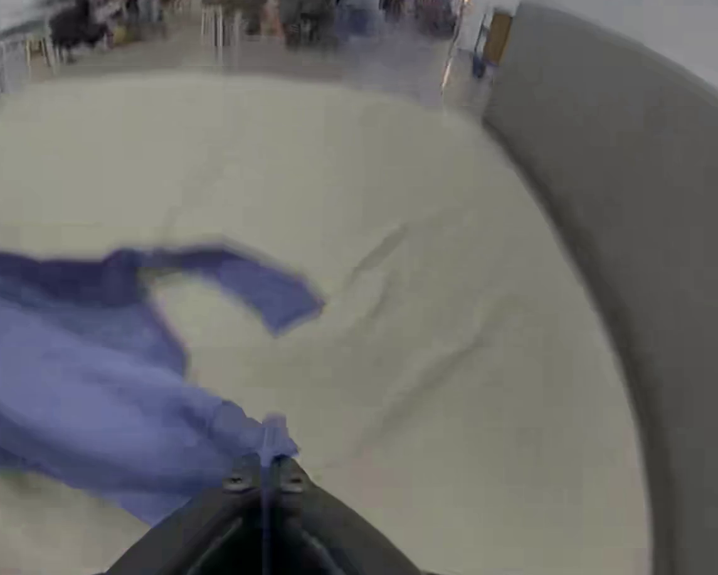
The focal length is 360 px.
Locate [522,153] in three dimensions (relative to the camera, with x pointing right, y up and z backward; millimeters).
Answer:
(504, 389, -971)

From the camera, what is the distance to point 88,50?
2597 millimetres

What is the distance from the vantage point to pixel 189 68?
8.298 ft

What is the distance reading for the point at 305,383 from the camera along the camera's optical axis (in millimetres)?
402

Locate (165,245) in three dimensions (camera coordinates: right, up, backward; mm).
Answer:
(-287, 67, -477)

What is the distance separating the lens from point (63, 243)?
1.400 ft

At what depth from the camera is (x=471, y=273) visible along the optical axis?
0.61 meters

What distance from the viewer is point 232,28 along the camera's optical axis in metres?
3.13

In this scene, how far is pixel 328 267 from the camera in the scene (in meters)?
0.53

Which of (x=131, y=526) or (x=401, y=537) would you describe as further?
(x=401, y=537)

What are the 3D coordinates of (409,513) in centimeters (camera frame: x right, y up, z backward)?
(6.8, -23.8, -33.8)

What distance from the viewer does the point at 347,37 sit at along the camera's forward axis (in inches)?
176.70

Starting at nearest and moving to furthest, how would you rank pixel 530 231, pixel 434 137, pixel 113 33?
1. pixel 530 231
2. pixel 434 137
3. pixel 113 33

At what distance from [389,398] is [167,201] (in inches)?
18.93

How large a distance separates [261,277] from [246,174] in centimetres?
27.3

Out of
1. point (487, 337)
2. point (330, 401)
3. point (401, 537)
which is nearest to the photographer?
point (401, 537)

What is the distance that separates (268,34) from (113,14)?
6.366 feet

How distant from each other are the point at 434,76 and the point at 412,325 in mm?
4415

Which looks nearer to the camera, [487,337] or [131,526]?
[131,526]

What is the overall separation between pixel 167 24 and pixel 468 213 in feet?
17.43

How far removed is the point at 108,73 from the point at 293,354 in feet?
11.53

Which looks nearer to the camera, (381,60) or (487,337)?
(487,337)

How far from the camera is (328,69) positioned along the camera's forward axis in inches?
120.79
